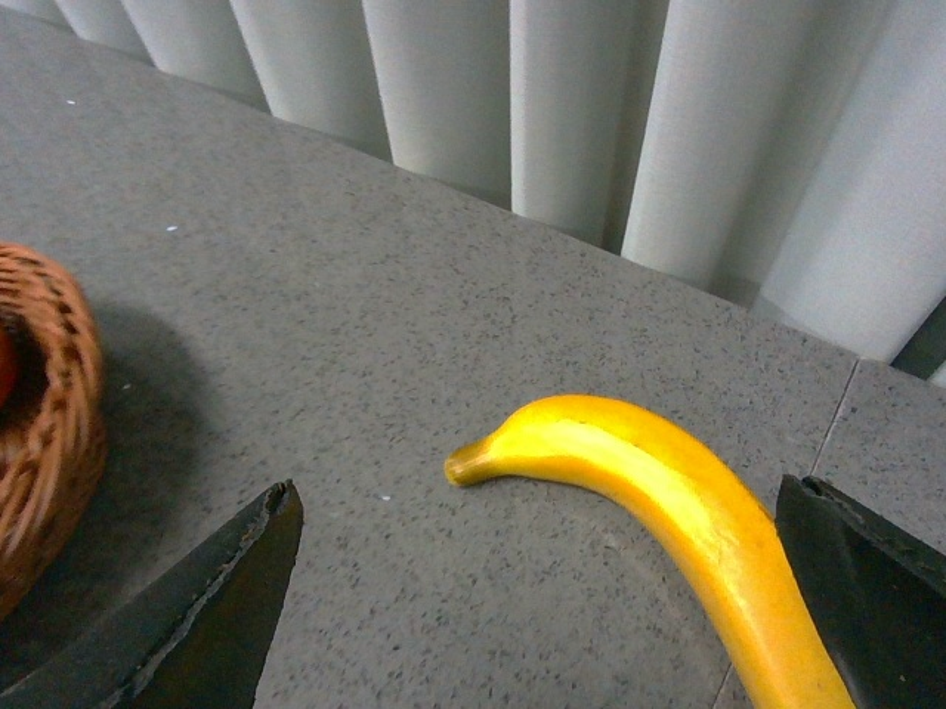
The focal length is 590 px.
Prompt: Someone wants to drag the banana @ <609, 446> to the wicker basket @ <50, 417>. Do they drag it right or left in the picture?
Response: left

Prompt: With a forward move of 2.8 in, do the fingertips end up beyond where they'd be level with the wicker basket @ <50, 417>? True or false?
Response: false

